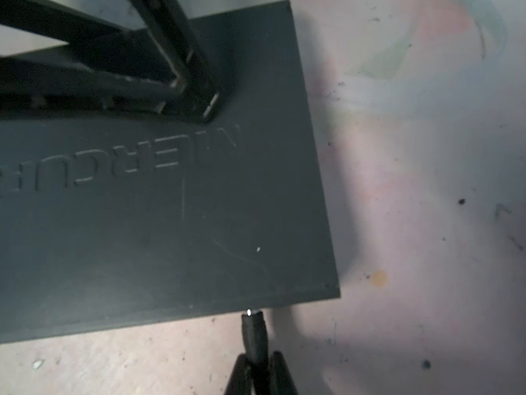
<question>Sweeping a vertical line from the image's left edge toward its right, would it reach the plug at <253, 333> before the switch at <103, 222>? Answer in JSON.</question>
<answer>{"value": "no"}</answer>
<question>If this photo were rotated 90 degrees counterclockwise, would the plug at <253, 333> be above or below the switch at <103, 222>? Answer in JSON.</question>
<answer>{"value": "above"}</answer>
